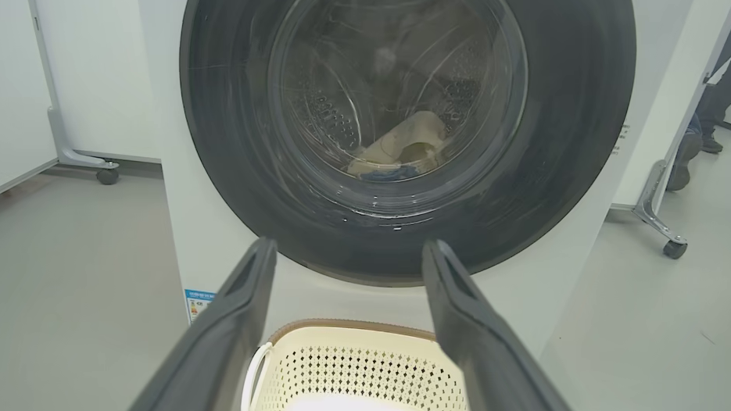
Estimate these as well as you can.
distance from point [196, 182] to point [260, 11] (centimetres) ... 23.5
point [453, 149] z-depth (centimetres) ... 51.1
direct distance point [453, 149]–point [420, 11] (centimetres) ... 17.6
